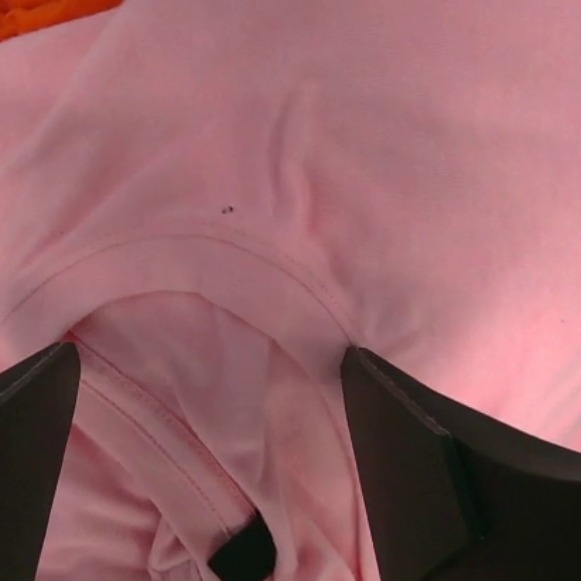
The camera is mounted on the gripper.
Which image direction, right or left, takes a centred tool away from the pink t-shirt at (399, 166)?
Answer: Left
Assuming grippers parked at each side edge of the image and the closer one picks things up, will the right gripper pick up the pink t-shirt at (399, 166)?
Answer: Yes
